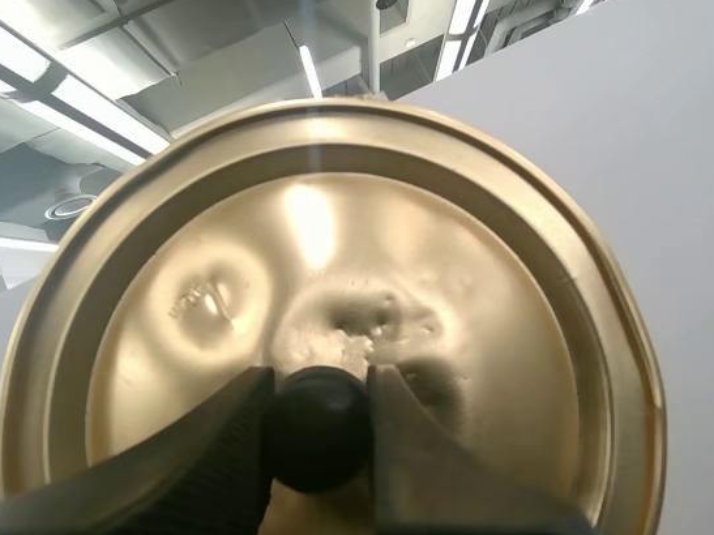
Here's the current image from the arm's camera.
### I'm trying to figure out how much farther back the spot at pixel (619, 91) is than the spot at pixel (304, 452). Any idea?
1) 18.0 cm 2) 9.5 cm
1)

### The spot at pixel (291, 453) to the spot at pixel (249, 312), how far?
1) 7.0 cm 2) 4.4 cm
2)

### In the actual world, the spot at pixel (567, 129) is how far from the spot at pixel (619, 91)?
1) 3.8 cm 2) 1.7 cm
1)

